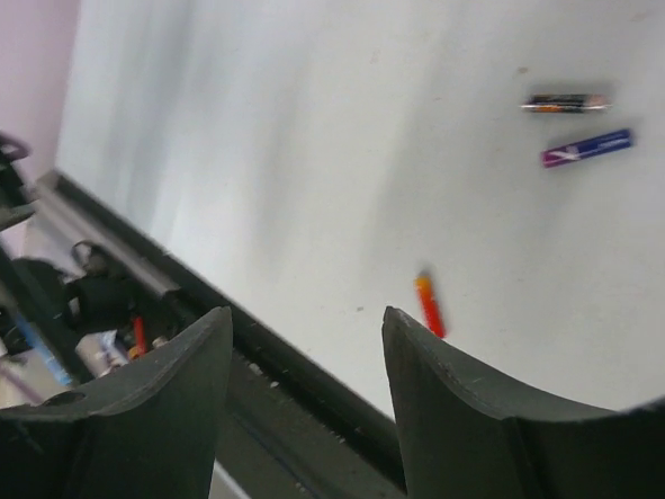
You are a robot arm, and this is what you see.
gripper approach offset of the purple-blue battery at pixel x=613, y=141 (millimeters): 115
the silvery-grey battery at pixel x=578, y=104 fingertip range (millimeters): 202
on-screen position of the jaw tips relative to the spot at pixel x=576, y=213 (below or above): below
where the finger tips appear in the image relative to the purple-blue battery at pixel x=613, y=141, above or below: below
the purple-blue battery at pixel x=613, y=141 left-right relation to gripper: right
